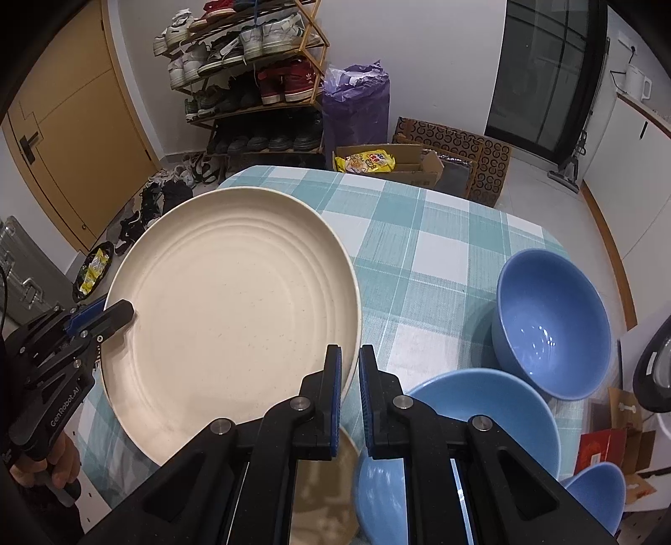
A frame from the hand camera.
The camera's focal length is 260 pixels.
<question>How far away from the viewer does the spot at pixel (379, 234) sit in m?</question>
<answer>0.359</answer>
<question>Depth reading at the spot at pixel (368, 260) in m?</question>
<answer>0.335</answer>
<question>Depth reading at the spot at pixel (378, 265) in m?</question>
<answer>0.331</answer>
